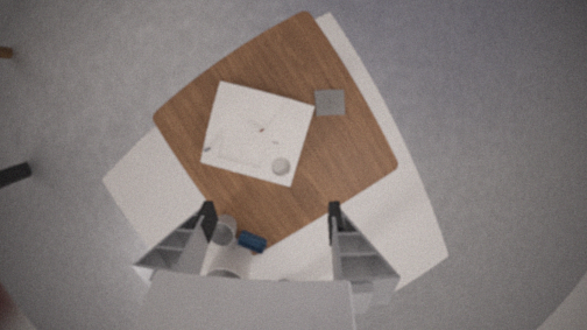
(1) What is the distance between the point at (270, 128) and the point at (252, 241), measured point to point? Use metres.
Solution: 0.290
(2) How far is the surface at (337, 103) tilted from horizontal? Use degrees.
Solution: 1
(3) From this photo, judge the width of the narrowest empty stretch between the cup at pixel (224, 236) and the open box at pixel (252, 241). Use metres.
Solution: 0.012
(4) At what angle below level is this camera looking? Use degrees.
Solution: 79
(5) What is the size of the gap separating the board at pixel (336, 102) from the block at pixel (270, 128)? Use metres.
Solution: 0.011
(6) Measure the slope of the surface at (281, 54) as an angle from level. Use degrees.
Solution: 0
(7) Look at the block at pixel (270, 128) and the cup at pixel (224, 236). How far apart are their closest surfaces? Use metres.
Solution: 0.123
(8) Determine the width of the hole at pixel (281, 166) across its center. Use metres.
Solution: 0.037
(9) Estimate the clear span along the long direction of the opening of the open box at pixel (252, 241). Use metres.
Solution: 0.064
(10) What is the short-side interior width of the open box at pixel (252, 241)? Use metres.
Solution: 0.029
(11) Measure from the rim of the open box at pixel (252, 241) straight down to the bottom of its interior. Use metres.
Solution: 0.023
